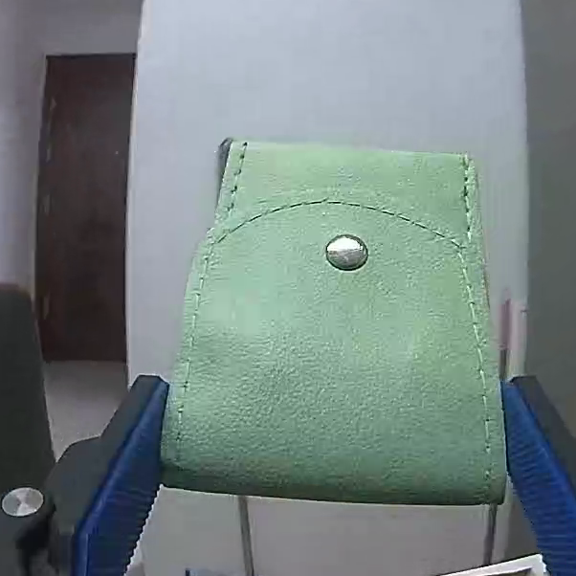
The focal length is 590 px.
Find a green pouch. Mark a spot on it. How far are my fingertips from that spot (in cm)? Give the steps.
Where the fingertips would meet: at (335, 384), depth ~ 13.1 cm
Green pouch: at (323, 381), depth ~ 11.5 cm
Ahead = object depth - fingertip depth = 11.5 - 13.1 = -1.6 cm
Right of the fingertips ~ -0.2 cm
Down from the fingertips ~ -0.5 cm
Straight-line distance = sqrt(ahead**2 + right**2 + down**2) = sqrt((-1.6)**2 + (-0.2)**2 + (-0.5)**2) = 1.7 cm
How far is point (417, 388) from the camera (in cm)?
11.5
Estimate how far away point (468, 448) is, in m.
0.109
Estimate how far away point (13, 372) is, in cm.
85.1
